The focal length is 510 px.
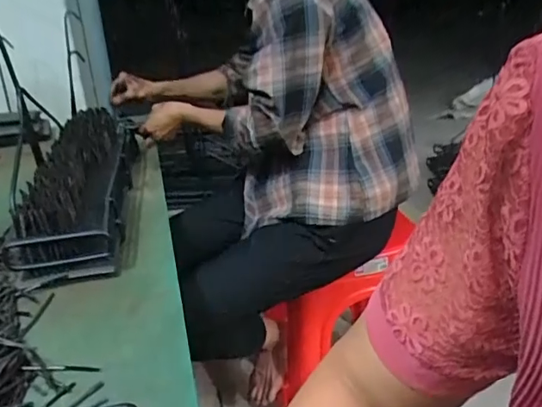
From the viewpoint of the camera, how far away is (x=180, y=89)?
1.374m

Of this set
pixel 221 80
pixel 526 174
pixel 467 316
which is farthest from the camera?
pixel 221 80

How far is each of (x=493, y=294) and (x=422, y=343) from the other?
5.3 centimetres

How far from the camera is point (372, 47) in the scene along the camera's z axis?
3.297 feet

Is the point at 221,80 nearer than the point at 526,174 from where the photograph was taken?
No

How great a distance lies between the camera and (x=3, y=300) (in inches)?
27.49

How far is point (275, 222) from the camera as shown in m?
0.957

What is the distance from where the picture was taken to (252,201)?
1.046 meters

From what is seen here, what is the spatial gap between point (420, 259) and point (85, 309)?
527 mm

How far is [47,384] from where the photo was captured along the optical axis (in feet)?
1.818

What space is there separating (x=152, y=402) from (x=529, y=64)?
0.461m

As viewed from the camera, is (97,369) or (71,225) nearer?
(97,369)

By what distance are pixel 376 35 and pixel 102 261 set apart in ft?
2.176

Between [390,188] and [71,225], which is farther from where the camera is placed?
[390,188]

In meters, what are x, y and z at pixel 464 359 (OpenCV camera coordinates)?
(0.104, 0.084, 0.278)

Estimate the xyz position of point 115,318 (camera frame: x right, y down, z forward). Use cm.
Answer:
(-20.2, 15.0, 66.1)

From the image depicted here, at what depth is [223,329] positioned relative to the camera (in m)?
0.940

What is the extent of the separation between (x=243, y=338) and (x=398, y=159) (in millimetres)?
450

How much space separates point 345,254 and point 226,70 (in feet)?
1.841

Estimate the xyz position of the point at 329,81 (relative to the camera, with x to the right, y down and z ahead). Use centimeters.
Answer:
(10.9, -22.7, 95.4)

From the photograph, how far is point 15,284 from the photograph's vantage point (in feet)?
2.408

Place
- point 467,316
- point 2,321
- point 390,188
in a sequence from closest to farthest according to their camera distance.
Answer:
point 467,316
point 2,321
point 390,188

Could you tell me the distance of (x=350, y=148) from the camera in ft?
3.110
